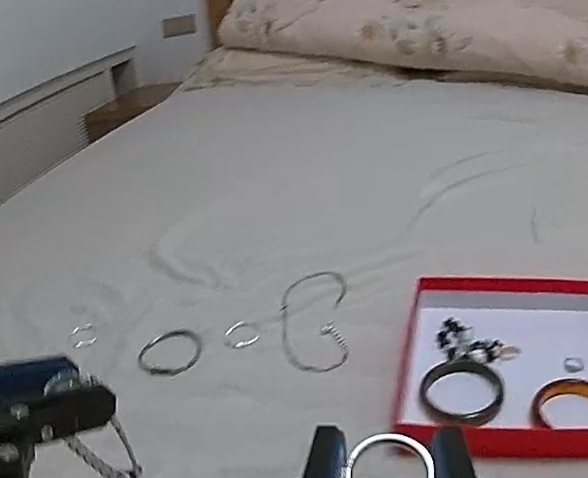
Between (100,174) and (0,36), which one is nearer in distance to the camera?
(100,174)

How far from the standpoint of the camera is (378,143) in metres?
1.050

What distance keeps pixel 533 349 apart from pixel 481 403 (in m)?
0.090

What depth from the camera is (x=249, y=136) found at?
1202mm

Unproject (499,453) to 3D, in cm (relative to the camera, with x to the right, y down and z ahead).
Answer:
(15.4, 16.3, 36.6)

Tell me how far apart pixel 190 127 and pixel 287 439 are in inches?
42.16

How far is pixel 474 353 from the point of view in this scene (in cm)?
47.3

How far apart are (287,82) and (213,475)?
54.28 inches

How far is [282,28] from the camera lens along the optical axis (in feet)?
5.224

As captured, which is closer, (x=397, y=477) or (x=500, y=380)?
(x=397, y=477)

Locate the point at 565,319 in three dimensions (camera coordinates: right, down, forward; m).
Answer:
(0.277, 0.080, 0.496)

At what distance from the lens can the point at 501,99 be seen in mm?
1250

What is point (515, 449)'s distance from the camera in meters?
0.359

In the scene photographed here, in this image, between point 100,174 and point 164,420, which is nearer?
point 164,420

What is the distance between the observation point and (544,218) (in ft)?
2.314

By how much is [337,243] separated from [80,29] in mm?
1821

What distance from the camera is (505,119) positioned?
1123 millimetres
